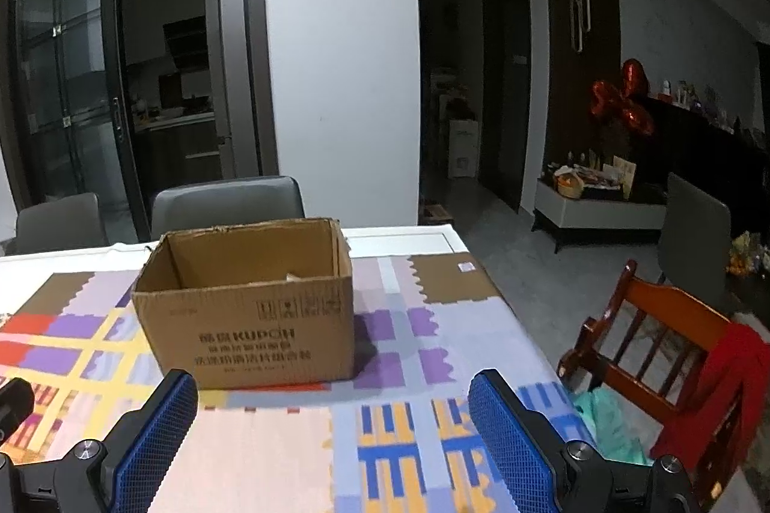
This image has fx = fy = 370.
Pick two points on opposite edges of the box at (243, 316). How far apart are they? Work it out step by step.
Actual size ≈ 20.6 cm
Edges: (238, 225), (248, 387)
Size in pixels = sqrt((248 - 238)^2 + (387 - 225)^2) = 162 px
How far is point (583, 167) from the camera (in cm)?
201.9
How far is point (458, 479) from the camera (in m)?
0.30
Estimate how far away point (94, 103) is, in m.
1.42
